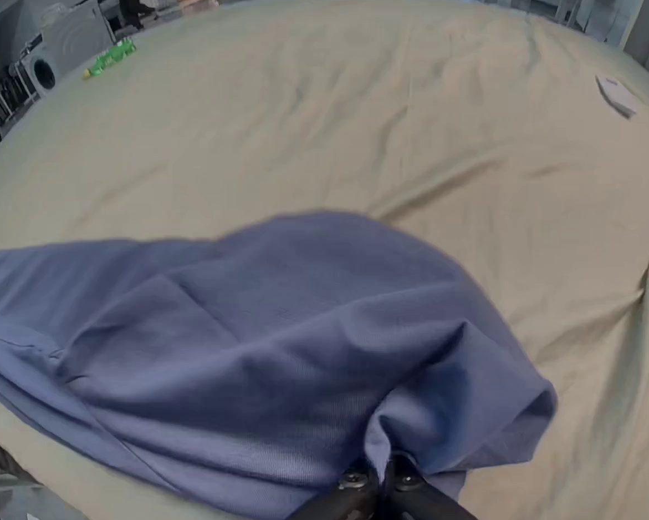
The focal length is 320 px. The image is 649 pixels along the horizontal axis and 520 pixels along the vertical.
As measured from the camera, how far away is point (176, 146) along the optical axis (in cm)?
27.8

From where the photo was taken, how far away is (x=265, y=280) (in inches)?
6.93

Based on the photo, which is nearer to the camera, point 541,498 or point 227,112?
point 541,498

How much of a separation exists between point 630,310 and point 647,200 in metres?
0.15

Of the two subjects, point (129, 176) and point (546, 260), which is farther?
point (129, 176)

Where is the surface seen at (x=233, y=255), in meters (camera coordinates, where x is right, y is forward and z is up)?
(-0.056, 0.192, 0.004)

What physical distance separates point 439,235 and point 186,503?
213mm

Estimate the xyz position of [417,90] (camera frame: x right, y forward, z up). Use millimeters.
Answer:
(85, 287, 177)

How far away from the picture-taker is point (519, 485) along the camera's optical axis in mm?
101

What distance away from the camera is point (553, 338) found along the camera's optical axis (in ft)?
0.44

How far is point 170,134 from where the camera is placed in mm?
296

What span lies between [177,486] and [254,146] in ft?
0.80

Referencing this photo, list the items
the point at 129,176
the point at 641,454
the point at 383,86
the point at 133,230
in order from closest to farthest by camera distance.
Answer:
the point at 641,454 < the point at 133,230 < the point at 129,176 < the point at 383,86

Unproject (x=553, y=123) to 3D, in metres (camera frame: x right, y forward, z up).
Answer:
(0.221, 0.250, 0.155)

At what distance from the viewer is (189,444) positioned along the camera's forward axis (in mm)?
131

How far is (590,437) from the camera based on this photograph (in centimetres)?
10.2

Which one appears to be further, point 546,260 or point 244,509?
point 546,260

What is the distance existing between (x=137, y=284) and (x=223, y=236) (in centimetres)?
6.8

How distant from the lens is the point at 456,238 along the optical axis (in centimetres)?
18.0

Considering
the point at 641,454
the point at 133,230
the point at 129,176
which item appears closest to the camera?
the point at 641,454

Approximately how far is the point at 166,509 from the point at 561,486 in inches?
8.39

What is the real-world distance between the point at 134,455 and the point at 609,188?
1.323ft

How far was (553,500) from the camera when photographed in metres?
0.09
